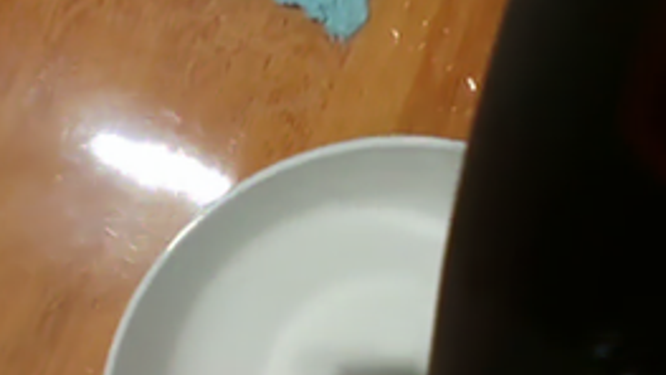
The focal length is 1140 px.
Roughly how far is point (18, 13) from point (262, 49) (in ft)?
0.29

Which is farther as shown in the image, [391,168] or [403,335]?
[403,335]

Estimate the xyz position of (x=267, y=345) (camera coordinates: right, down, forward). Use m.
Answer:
(-0.023, 0.055, 0.396)

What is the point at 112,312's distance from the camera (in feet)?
1.33

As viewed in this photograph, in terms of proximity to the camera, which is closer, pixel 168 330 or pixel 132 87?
pixel 168 330

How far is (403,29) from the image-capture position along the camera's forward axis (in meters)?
0.41

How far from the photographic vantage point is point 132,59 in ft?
1.33

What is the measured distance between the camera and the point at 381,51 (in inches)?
16.07

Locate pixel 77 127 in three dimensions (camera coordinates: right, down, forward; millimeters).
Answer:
(-91, -21, 406)

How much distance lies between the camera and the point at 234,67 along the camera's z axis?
40.7 centimetres

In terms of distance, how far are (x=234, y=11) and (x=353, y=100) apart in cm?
5.2

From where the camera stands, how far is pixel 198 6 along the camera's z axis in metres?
0.41

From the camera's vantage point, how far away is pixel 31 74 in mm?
406

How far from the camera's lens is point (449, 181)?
0.36 m

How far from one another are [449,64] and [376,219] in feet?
0.20

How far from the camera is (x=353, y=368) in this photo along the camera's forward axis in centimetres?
40.0

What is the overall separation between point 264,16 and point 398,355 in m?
0.13

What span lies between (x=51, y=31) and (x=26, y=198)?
2.37 inches

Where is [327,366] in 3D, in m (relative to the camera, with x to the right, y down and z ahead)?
(-0.002, 0.063, 0.399)

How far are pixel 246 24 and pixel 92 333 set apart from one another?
0.406ft
